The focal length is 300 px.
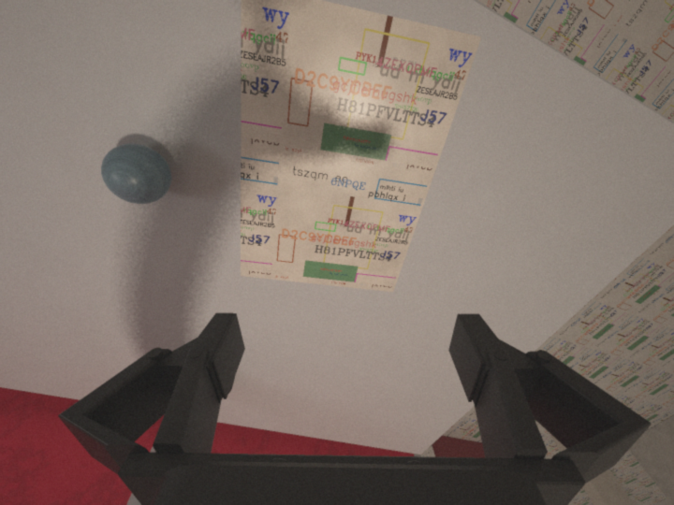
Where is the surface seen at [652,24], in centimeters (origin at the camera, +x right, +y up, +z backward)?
(90.1, 65.2, -85.0)

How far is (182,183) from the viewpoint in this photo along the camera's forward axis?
1.064ft

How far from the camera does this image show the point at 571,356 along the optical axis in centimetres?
164.2

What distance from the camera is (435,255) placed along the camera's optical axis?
390 mm

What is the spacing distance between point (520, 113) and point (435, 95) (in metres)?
0.091

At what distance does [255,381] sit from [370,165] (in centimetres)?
40.9

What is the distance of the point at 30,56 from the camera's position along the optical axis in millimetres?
259

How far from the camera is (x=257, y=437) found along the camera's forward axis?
61.7 centimetres

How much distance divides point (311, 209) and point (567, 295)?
39.8cm

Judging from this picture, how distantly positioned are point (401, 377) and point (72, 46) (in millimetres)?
590

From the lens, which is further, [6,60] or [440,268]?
[440,268]

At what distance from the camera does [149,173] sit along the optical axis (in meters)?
0.271

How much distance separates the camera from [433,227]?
1.207 ft

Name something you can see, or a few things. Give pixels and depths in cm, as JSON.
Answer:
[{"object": "ball", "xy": [136, 173], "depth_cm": 26.5}]

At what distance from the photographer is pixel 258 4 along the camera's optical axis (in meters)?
0.247

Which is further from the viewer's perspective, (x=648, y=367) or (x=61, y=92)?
(x=648, y=367)

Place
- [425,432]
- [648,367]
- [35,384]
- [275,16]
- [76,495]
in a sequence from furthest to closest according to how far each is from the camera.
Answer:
[648,367], [425,432], [35,384], [76,495], [275,16]

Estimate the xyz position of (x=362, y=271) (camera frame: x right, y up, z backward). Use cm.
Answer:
(3.5, -2.6, -39.8)
